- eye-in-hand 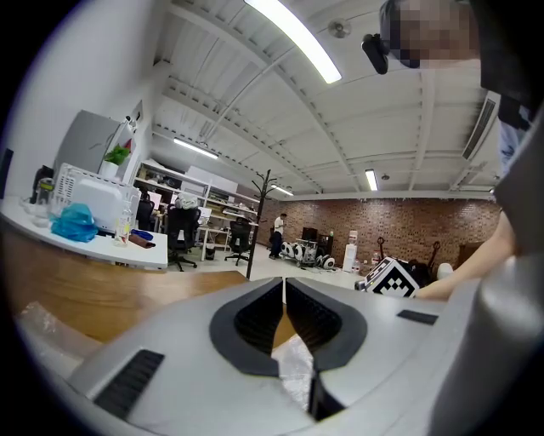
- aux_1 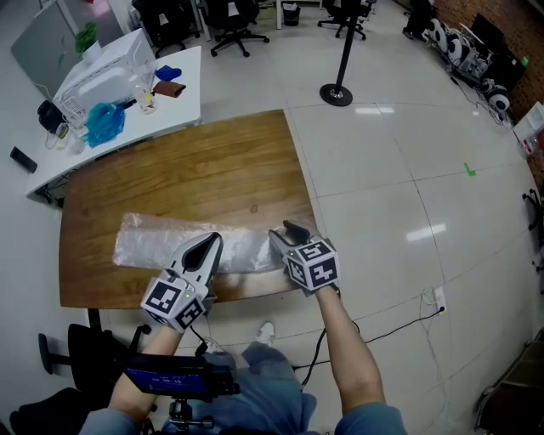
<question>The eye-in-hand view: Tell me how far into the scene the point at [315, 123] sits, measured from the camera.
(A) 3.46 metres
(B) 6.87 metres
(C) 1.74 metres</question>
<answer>C</answer>
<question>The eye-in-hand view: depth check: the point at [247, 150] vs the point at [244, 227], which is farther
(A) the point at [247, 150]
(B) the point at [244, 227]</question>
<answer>A</answer>
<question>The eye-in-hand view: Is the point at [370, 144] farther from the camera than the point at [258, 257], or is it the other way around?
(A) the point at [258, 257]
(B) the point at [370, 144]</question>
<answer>A</answer>
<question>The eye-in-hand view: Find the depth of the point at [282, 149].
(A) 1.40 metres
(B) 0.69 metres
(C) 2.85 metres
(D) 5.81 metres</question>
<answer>C</answer>
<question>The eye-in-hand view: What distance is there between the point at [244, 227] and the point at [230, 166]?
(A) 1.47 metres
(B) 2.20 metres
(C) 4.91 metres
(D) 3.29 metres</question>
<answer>B</answer>
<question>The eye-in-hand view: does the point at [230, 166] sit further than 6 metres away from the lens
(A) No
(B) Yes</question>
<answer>A</answer>
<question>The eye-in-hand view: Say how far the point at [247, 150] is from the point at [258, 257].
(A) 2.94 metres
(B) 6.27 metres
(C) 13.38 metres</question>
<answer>A</answer>
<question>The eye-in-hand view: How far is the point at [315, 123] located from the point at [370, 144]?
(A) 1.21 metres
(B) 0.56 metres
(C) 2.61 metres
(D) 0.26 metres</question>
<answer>A</answer>
